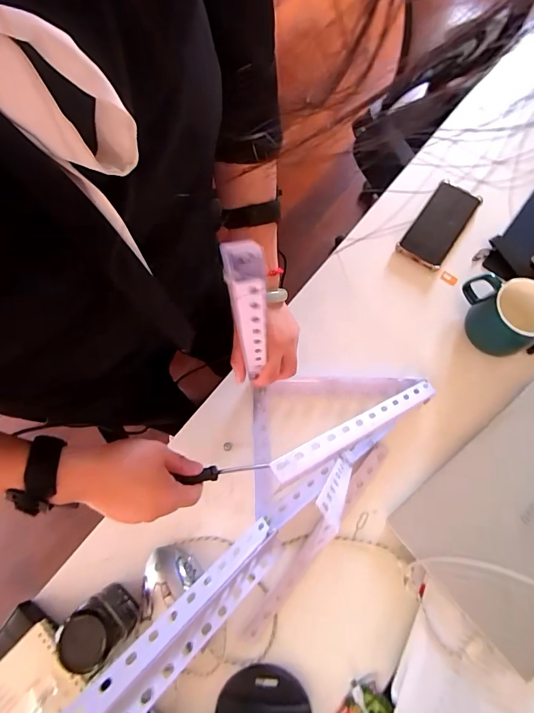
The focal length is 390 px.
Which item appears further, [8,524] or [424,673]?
[8,524]

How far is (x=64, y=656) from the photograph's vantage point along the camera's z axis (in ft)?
1.34

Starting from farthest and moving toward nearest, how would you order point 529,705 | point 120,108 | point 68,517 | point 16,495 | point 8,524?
point 8,524 → point 68,517 → point 529,705 → point 16,495 → point 120,108

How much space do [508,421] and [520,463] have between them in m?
0.06

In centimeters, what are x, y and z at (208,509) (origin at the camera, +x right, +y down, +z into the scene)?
(-8.0, 20.9, 53.1)

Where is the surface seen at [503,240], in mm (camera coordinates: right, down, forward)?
(391, -192, 644)

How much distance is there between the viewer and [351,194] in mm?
1507

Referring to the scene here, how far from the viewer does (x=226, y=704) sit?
0.46 metres

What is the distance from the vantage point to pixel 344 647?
0.48m

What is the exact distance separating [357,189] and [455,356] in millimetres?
1118

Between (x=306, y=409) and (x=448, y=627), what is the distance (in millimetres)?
314

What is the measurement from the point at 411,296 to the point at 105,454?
50.5 cm

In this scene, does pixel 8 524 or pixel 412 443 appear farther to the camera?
pixel 8 524

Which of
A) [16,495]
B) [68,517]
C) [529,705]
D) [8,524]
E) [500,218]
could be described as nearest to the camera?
[16,495]

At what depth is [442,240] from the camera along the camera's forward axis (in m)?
0.64

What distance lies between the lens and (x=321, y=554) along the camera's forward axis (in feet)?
1.71

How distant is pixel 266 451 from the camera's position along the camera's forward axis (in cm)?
54.9

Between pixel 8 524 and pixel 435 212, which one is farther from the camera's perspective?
pixel 8 524

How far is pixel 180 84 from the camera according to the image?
0.21 metres

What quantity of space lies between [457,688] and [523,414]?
13.73 inches

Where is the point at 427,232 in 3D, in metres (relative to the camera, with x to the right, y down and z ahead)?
(0.267, -0.206, 0.647)

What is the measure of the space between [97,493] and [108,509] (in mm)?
18

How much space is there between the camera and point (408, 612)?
18.96 inches
